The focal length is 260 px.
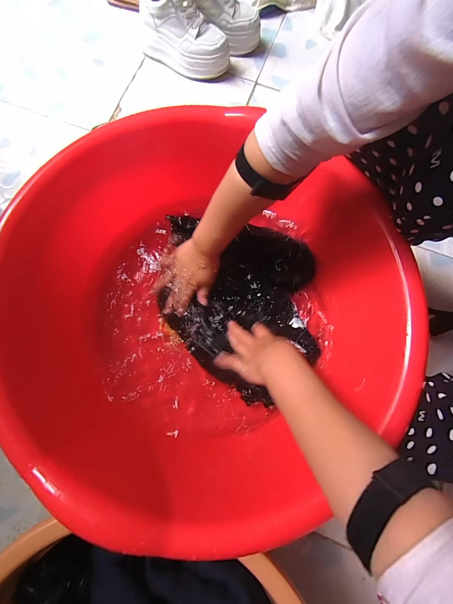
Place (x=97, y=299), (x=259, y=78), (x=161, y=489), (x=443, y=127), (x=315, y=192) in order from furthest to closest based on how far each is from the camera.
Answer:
(x=259, y=78) → (x=97, y=299) → (x=315, y=192) → (x=161, y=489) → (x=443, y=127)

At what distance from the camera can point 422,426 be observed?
326mm

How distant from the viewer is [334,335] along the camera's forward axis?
1.561 feet

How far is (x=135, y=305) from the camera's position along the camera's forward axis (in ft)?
1.63

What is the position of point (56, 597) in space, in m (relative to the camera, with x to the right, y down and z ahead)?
(-0.224, 0.381, 0.347)

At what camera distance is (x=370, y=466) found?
23.0 centimetres

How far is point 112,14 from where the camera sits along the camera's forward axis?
68.4 centimetres

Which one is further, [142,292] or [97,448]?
[142,292]

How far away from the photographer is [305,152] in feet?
0.91

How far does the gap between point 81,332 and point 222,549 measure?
1.212 ft

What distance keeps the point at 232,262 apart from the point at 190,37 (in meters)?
0.57

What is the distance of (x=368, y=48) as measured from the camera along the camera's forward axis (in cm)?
19.0

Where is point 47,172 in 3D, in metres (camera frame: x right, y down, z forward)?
(-0.252, -0.181, 0.330)

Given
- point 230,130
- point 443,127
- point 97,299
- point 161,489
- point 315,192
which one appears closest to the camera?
point 443,127

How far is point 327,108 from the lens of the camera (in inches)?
8.73

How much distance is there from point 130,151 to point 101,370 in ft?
1.25

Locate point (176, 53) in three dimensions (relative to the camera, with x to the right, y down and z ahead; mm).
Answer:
(-128, -624, 607)

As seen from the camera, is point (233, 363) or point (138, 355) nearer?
point (233, 363)

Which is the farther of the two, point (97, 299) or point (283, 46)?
point (283, 46)

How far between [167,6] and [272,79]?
29.5 centimetres

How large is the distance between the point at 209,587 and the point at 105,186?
1.899ft

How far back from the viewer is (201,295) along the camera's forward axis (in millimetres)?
505

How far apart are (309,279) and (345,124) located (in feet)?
1.08
